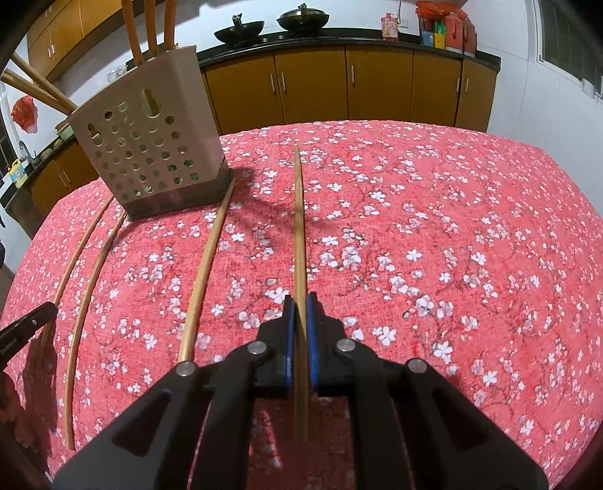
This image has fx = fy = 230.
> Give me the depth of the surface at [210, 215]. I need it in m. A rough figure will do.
Roughly 0.20 m.
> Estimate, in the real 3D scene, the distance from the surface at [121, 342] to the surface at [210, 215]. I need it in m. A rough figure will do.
Around 0.13 m, point to point.
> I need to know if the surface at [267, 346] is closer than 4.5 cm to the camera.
nope
